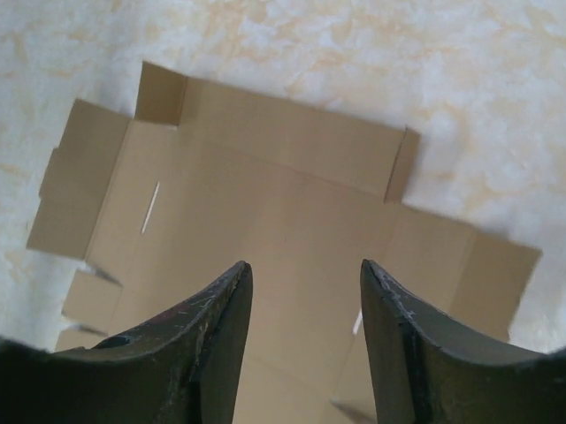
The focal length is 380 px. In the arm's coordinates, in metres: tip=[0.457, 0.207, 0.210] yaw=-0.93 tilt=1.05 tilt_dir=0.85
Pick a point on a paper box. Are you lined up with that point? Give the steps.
Paper box: pixel (268, 203)
Where the gripper would land if it went straight down: (383, 268)
Gap right in the picture ≈ -0.110 m
Gap up in the picture ≈ 0.062 m
Picture right, in the arm's axes = (cos(yaw), sin(yaw)) = (cos(-0.93), sin(-0.93)) = (0.598, -0.802)
Picture up, in the arm's axes = (-sin(yaw), cos(yaw)) = (0.802, 0.598)
Move = gap right × picture right + gap up × picture up = -0.110 × (0.598, -0.802) + 0.062 × (0.802, 0.598) = (-0.016, 0.125) m
New position = tip + move = (0.457, 0.207) + (-0.016, 0.125) = (0.441, 0.332) m
Length of the move = √((-0.016)² + 0.125²) = 0.126 m
Lined up (within 0.02 m)? 0.126 ≥ 0.02, so no
